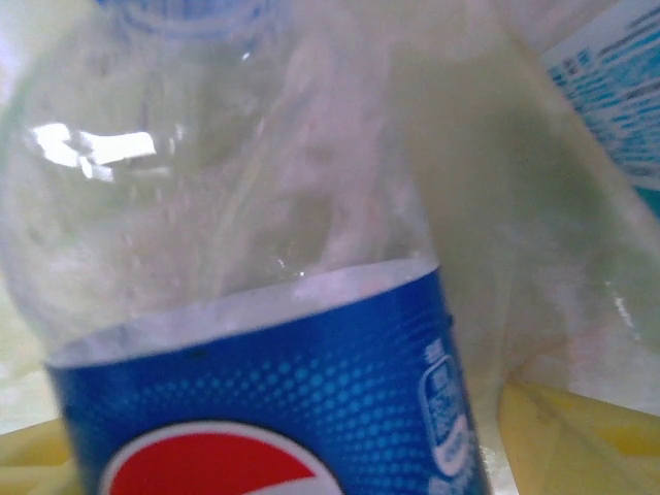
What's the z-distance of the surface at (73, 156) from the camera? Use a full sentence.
The surface at (73, 156) sits 9.4 centimeters from the camera.
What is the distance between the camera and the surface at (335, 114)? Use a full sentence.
From the viewpoint of this photo, the surface at (335, 114) is 8.6 centimeters away.
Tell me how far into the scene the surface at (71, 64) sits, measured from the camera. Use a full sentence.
The estimated depth of the surface at (71, 64) from the camera is 9.0 centimeters.
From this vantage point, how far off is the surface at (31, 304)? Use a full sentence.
The surface at (31, 304) has a depth from the camera of 9.9 centimeters.
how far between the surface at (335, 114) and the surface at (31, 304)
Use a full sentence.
Measured in 3D, the distance from the surface at (335, 114) to the surface at (31, 304) is 8.8 centimeters.
